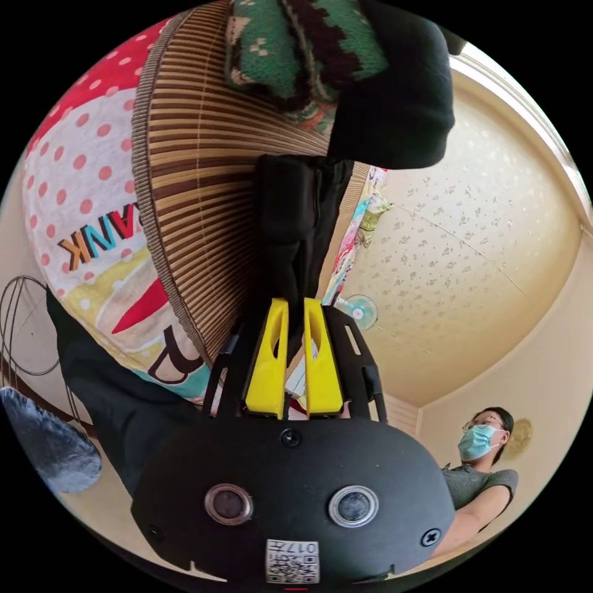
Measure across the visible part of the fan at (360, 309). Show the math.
Real size ~ 36.7 cm
Edges: (348, 298), (375, 322)
Apparent size = sqrt((375 - 348)**2 + (322 - 298)**2) = 36 px
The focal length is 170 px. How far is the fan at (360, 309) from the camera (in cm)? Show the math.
Distance = focal length * real size / apparent size = 170 * 36.7 / 36 = 173.3 cm
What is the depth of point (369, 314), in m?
1.661
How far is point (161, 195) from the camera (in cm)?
8.9
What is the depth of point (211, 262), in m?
0.175
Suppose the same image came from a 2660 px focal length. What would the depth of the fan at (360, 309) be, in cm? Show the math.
Distance = focal length * real size / apparent size = 2660 * 36.7 / 36 = 2711.7 cm
